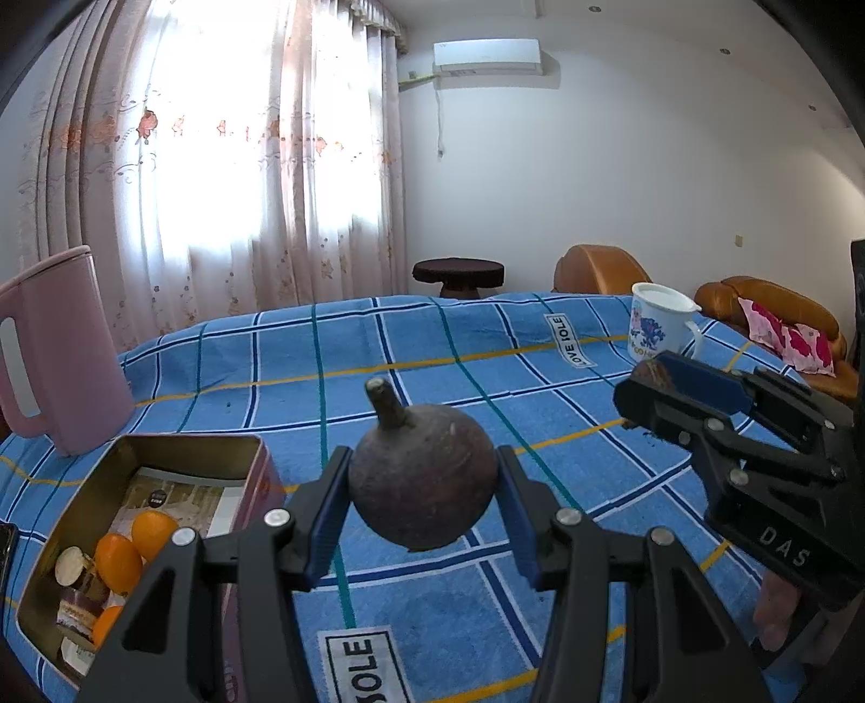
How far would I have to move to get from the dark purple stemmed fruit near (423,482) to the blue checked tablecloth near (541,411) in a straight line? In centimetres, please.
Around 23.3 centimeters
Set the gripper width for the dark purple stemmed fruit: how wide is it? In centimetres, please.
Around 4.5 centimeters
which is nearer, the blue checked tablecloth or the dark purple stemmed fruit
The dark purple stemmed fruit
